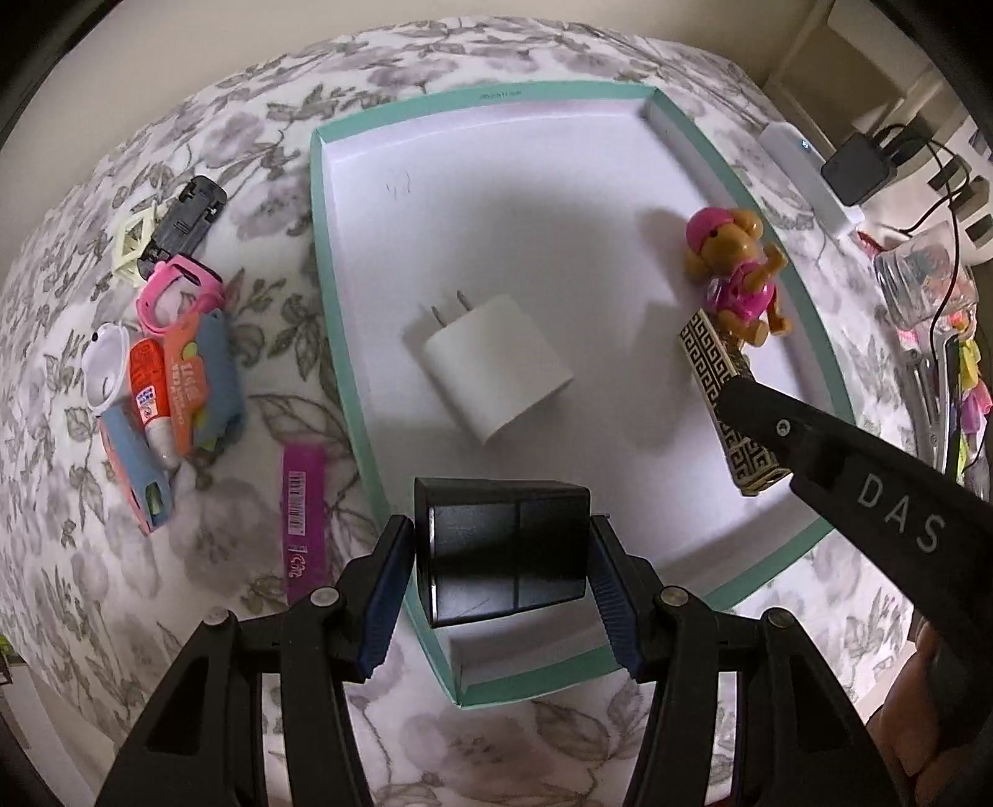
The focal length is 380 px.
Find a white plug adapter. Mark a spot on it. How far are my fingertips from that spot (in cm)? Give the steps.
Where the fingertips would meet: pixel (494, 525), depth: about 13.1 cm
White plug adapter: pixel (497, 367), depth: about 12.9 cm
Forward = object depth - fingertip depth = 12.9 - 13.1 = -0.2 cm
Right of the fingertips: about 0.1 cm
Down from the fingertips: about -5.5 cm
Straight-line distance = sqrt(forward^2 + right^2 + down^2) = sqrt((-0.2)^2 + 0.1^2 + (-5.5)^2) = 5.5 cm
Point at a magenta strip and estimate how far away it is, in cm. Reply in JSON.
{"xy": [303, 516], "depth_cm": 13.6}
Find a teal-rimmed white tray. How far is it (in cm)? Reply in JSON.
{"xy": [323, 205], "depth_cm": 14.7}
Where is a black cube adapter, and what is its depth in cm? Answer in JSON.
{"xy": [503, 547], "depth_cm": 9.9}
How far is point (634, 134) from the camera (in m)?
0.186
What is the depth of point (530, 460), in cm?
15.0
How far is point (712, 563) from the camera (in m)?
0.146
